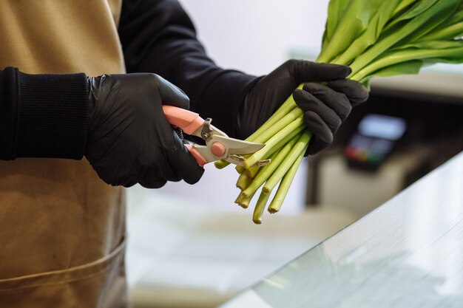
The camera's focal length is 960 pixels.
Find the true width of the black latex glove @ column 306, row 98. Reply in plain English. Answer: Looks like 10.3 centimeters.
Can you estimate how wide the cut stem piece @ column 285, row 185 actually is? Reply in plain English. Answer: Best guess: 1.0 centimeters.
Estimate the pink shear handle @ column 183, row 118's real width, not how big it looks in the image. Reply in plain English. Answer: Probably around 1.8 centimeters.
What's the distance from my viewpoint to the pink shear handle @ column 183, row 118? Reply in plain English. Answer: Somewhere near 96.5 centimeters.
